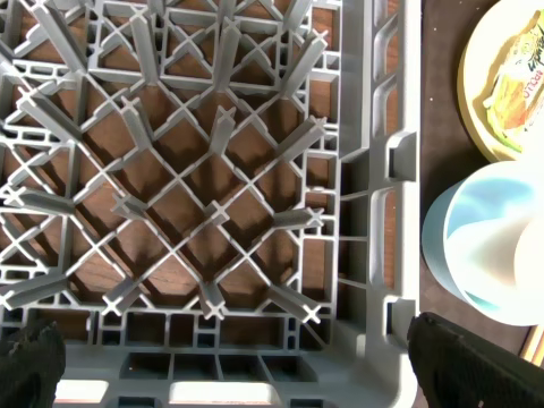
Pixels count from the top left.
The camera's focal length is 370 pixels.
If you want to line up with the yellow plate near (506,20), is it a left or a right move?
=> right
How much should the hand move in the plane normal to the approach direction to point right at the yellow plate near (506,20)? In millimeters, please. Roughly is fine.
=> right: 240 mm, then up: 76 mm
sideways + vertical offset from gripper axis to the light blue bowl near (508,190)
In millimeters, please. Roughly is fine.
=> right: 221 mm, then down: 47 mm
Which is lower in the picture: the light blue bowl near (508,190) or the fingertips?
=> the fingertips
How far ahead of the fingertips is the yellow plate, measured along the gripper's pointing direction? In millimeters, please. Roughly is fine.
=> 288 mm
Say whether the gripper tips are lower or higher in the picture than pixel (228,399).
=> higher
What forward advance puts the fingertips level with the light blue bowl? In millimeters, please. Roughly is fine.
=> 197 mm
